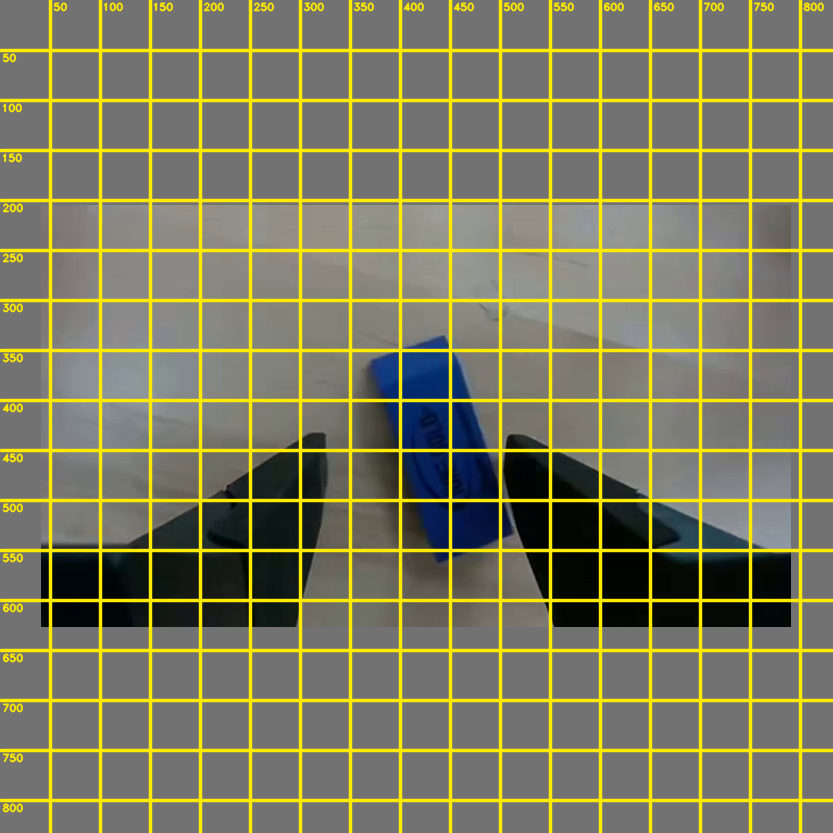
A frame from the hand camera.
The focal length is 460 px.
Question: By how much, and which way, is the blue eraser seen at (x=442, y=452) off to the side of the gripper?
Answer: Right by 0.4 centimetres

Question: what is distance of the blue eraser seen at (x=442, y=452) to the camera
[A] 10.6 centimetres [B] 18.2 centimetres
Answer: A

